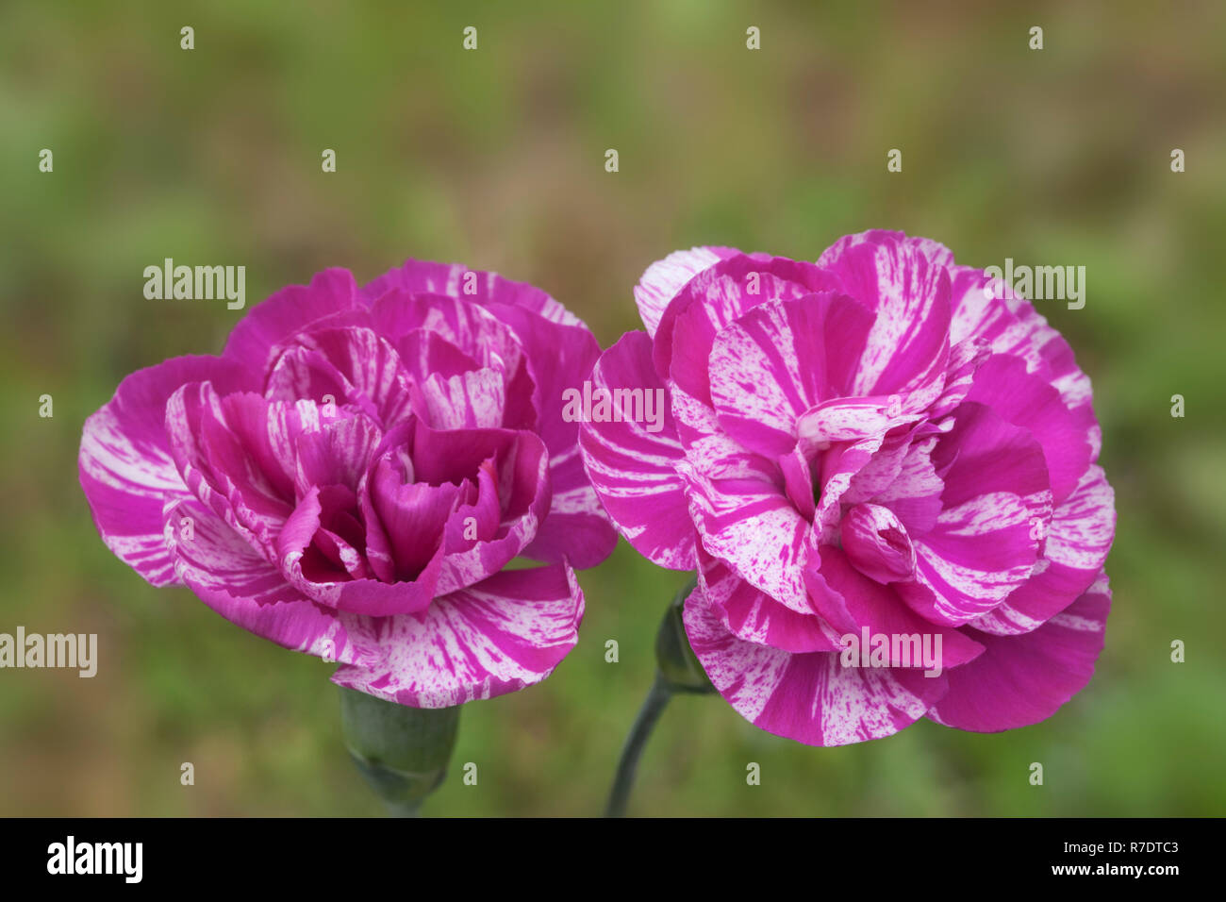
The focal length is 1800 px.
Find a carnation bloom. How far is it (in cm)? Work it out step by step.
Pixel: (863, 485)
Opposite edges: (646, 272), (1069, 694)
Size in pixels = √((1069 − 646)² + (694 − 272)²) = 598 px
Real size ≈ 5.5 cm
Distance from the camera = focal length × real size ÷ size in pixels = 1800 × 5.5 ÷ 598 = 16.6 cm
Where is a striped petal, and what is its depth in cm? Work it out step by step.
Pixel: (805, 685)
Opposite edges: (690, 645), (919, 717)
Size in pixels = √((919 − 690)² + (717 − 645)²) = 240 px
Real size ≈ 2.2 cm
Distance from the camera = focal length × real size ÷ size in pixels = 1800 × 2.2 ÷ 240 = 16.5 cm
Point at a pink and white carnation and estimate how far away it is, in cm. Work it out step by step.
Pixel: (367, 477)
Opposite edges: (84, 444), (605, 518)
Size in pixels = √((605 − 84)² + (518 − 444)²) = 526 px
Real size ≈ 4.9 cm
Distance from the camera = focal length × real size ÷ size in pixels = 1800 × 4.9 ÷ 526 = 16.8 cm
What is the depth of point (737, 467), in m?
0.164
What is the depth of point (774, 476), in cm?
16.7
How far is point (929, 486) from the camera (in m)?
0.164
